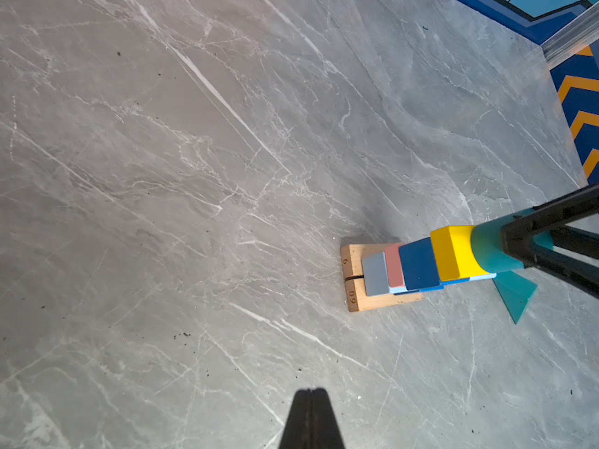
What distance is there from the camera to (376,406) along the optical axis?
244 millimetres

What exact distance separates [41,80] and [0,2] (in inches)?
2.19

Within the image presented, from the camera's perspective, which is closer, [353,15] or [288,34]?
[288,34]

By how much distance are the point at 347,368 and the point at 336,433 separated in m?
0.183

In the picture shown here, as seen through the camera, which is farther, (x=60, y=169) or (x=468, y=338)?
(x=468, y=338)

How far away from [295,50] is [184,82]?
12.1 cm

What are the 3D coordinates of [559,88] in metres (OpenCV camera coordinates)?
(0.577, -0.281, 0.661)

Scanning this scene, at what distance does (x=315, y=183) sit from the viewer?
0.910 feet

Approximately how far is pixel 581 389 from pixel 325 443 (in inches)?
19.17

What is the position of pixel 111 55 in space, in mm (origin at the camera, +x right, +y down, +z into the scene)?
(-136, -114, 231)

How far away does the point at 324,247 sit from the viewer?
0.263 metres

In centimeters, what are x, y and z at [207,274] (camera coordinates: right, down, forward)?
(-6.4, 3.3, 21.7)

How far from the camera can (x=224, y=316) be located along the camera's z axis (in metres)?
0.214

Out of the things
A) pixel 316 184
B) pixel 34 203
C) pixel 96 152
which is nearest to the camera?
pixel 34 203

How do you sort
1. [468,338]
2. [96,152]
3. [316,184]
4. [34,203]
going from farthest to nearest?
[468,338] → [316,184] → [96,152] → [34,203]

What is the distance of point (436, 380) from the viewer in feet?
0.906

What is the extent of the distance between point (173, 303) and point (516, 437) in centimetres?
35.6

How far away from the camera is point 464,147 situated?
398mm

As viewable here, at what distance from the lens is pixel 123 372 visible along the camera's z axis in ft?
0.597

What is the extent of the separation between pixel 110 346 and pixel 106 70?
0.177m

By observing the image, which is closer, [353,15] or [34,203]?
[34,203]

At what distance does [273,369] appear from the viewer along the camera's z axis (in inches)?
8.56

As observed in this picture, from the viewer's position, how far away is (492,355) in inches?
12.44
